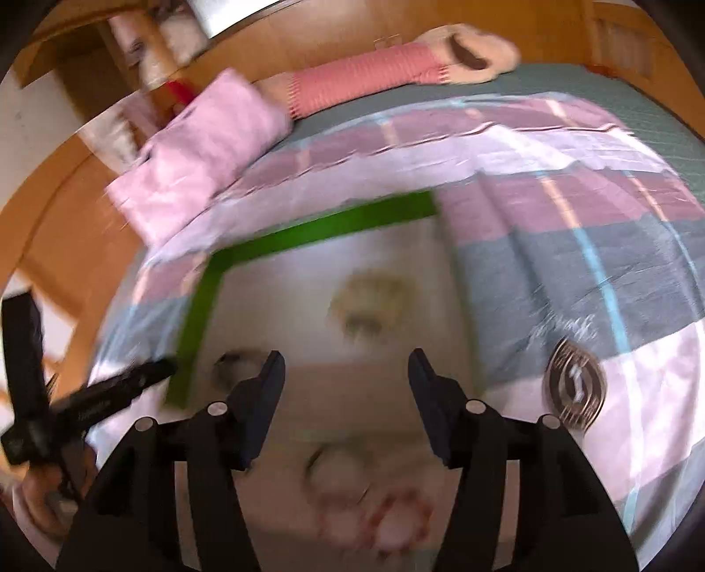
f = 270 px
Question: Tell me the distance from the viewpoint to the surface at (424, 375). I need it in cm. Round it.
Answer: 10 centimetres.

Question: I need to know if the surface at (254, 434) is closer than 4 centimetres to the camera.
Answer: No.

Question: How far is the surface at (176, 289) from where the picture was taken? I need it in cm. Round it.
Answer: 45 centimetres.

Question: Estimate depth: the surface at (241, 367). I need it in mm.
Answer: 274 millimetres.

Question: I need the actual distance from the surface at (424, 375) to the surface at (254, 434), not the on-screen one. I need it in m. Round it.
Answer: 0.06 metres.

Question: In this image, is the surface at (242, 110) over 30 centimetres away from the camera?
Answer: Yes.

